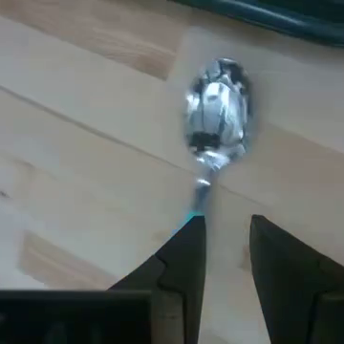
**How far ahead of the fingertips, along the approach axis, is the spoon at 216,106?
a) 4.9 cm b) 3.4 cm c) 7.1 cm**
c)

